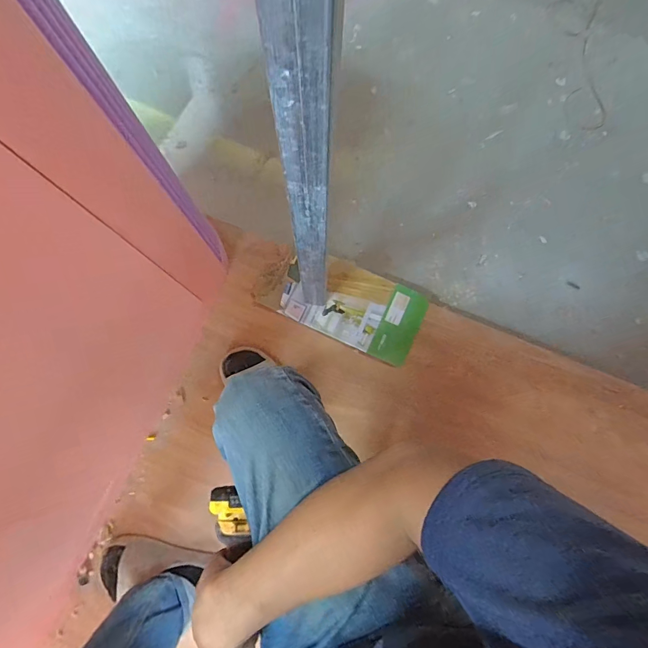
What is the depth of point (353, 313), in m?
0.90
